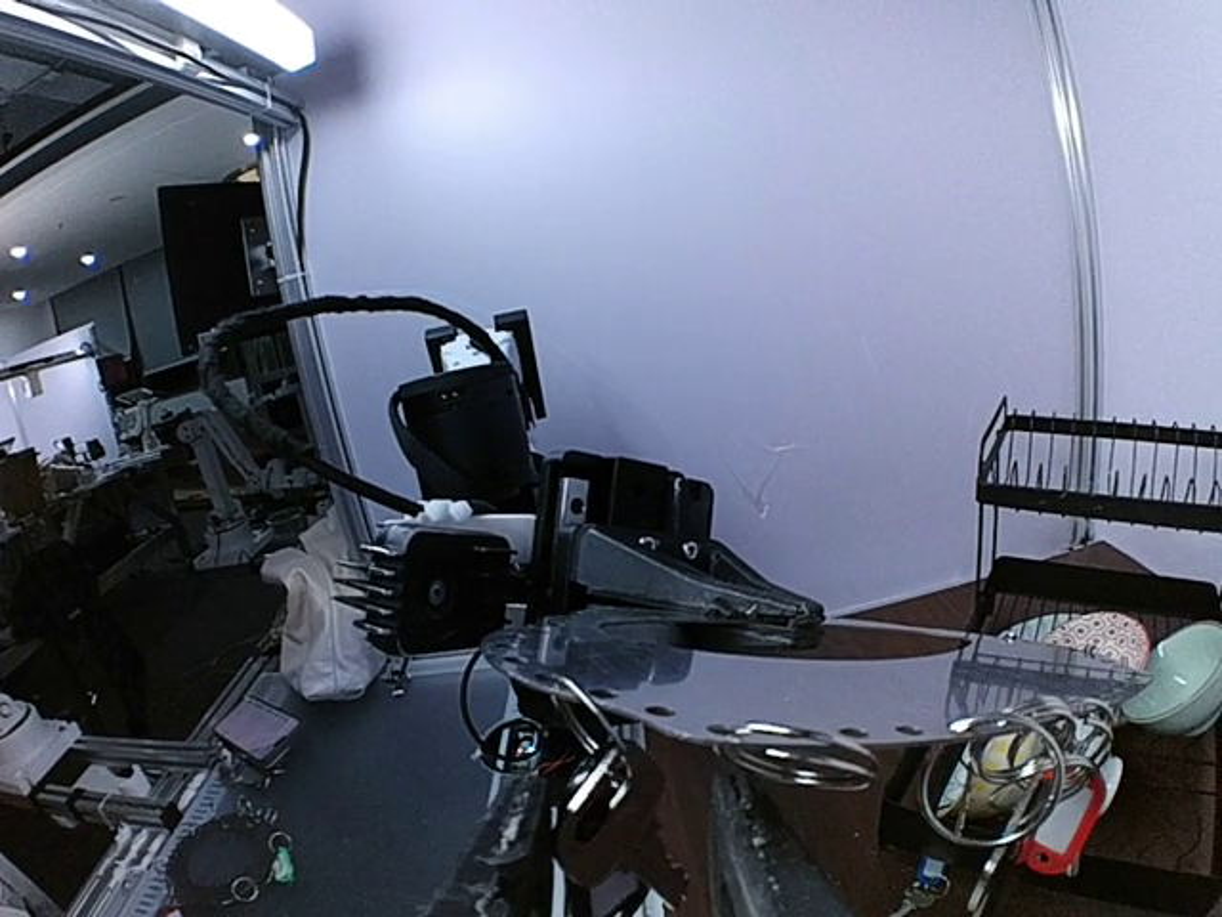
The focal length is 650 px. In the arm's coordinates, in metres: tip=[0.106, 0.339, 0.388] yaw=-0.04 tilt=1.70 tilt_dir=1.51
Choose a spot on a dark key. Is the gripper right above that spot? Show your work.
Dark key: at (608, 820)
Going straight down, the gripper lands at: (629, 802)
Error right in the picture ≈ -0.003 m
Error up in the picture ≈ -0.006 m
Picture right, in the arm's axes = (cos(yaw), sin(yaw)) = (cos(-0.04), sin(-0.04)) = (0.999, -0.040)
Picture up, in the arm's axes = (-sin(yaw), cos(yaw)) = (0.040, 0.999)
Move = error right · picture right + error up · picture up = -0.003 · (0.999, -0.040) + (-0.006) · (0.040, 0.999) = (-0.003, -0.006) m
Target = tip + move = (0.106, 0.339) + (-0.003, -0.006) = (0.103, 0.333) m
Distance to move = √((-0.003)² + (-0.006)²) = 0.007 m
Lined up (within 0.02 m)? 0.007 < 0.02, so yes
